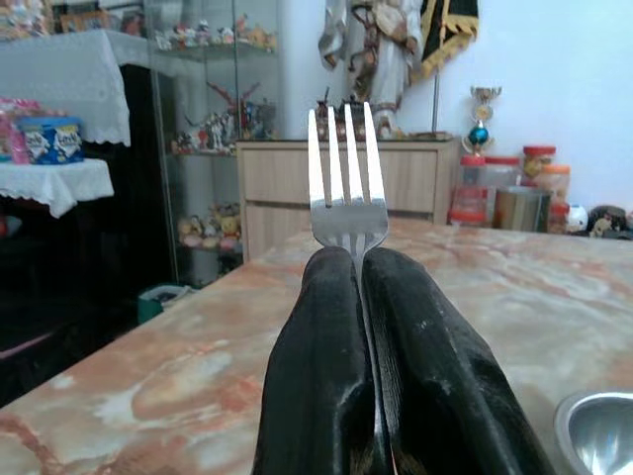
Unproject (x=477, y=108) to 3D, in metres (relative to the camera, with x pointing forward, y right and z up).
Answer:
(1.383, 0.565, 0.431)

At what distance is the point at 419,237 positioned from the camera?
0.757 m

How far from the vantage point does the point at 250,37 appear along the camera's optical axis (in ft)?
4.853

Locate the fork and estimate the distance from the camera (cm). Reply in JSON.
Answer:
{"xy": [349, 219], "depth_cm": 12.1}

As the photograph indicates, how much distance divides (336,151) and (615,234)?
54.33 inches

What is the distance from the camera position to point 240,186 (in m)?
1.181

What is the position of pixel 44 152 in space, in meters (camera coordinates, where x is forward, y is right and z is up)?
(1.457, -1.006, 0.290)

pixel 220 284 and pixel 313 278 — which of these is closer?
pixel 313 278

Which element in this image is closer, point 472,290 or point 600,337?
point 600,337

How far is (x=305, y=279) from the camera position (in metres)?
0.087

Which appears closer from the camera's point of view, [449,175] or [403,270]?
[403,270]

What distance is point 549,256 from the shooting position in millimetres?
641

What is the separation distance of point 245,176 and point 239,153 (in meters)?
0.068

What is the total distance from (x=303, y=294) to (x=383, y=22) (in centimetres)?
130.4

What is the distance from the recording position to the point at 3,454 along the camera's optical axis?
10.27 inches

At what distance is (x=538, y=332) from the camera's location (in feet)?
1.338

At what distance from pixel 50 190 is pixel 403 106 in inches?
50.76

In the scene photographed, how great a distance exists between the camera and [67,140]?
4.984ft
